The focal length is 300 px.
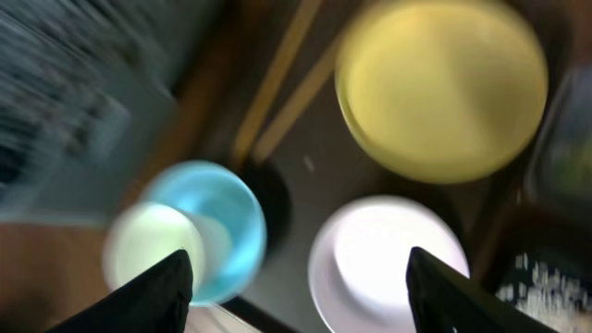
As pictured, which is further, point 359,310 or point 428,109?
point 428,109

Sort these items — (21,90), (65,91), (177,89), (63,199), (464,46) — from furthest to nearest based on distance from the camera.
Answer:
1. (177,89)
2. (464,46)
3. (63,199)
4. (65,91)
5. (21,90)

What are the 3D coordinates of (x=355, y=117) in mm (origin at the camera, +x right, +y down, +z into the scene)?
(63, -49, 304)

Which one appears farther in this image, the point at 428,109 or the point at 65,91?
the point at 428,109

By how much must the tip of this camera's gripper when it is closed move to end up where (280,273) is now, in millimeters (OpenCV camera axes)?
(-12, 70, 197)

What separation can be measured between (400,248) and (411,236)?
16mm

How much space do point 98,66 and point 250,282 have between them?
9.32 inches

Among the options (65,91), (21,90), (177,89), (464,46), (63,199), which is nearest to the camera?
(21,90)

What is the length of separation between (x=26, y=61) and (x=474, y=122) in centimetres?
37.2

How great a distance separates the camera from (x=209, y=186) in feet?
0.979

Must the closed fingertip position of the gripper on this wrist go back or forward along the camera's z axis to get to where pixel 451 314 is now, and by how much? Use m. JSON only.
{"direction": "back", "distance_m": 0.031}

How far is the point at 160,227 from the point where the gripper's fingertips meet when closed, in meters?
0.167

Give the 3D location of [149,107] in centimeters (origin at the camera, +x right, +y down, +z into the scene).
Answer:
(-15.2, -6.1, 31.5)

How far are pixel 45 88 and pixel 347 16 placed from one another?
0.949ft

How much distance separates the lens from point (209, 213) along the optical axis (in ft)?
1.017

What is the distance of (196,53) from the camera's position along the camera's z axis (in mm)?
344

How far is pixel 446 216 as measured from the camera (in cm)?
27.7

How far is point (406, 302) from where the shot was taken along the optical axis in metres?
0.259

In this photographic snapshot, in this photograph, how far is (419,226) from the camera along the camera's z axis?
24.7 centimetres

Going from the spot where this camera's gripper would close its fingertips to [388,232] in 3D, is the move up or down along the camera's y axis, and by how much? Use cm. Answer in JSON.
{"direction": "down", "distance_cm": 2.5}

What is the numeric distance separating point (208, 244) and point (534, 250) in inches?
10.93

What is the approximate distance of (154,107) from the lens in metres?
0.320

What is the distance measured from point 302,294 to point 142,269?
144 millimetres

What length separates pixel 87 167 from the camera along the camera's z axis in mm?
280

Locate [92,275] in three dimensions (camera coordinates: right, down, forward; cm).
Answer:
(-21.9, 12.0, 32.5)

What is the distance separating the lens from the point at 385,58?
0.315 meters

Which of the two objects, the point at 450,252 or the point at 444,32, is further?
the point at 444,32
